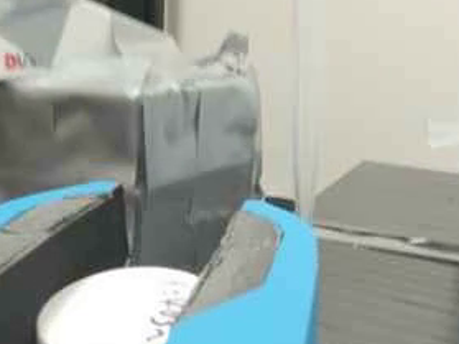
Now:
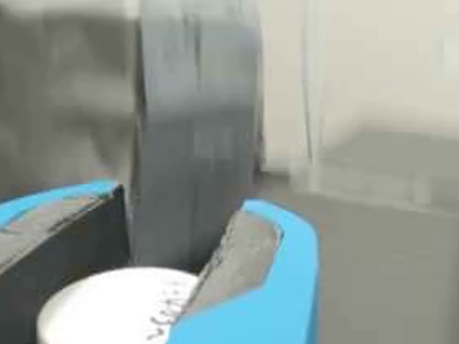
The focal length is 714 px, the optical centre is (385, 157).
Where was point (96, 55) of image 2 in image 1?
[100, 131]
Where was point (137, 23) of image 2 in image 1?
[139, 102]
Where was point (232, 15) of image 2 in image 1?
[229, 84]
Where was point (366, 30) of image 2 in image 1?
[364, 64]
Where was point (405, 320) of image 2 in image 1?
out of view
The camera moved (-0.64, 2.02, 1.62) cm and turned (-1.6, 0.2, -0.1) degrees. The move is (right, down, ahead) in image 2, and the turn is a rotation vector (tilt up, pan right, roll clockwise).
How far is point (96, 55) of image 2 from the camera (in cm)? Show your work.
In image 1: (100, 131)
Lens distortion: small
Without the rotation = (100, 131) rotated by (1.6, -0.2, 0.1) degrees = (97, 110)
Parallax in y = 110 − 55 = 55 px
Pixels from centre = 110 − 157 = -47 px
Depth = (focal length × move down − pixels from centre × move ahead) ÷ parallax = (714 × 2.02 − (-47) × 1.62) ÷ 55 = (1442.28 − (-76.14)) ÷ 55 = 1518.42 ÷ 55 = 27.6 cm
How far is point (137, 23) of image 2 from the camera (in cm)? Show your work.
In image 1: (139, 102)
Lens distortion: small
Without the rotation = (139, 102) rotated by (1.6, -0.2, 0.1) degrees = (136, 81)
Parallax in y = 81 − 23 = 58 px
Pixels from centre = 81 − 157 = -76 px
Depth = (focal length × move down − pixels from centre × move ahead) ÷ parallax = (714 × 2.02 − (-76) × 1.62) ÷ 58 = (1442.28 − (-123.12)) ÷ 58 = 1565.4 ÷ 58 = 27.0 cm
